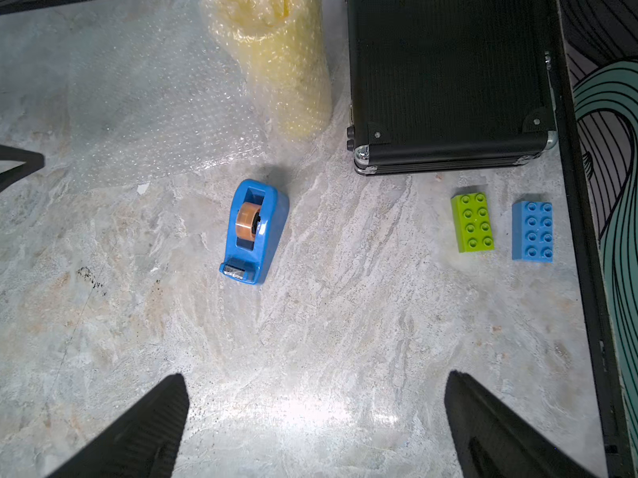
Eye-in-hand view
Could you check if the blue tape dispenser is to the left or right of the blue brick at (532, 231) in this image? Left.
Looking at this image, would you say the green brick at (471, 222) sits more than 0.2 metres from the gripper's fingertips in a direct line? Yes.
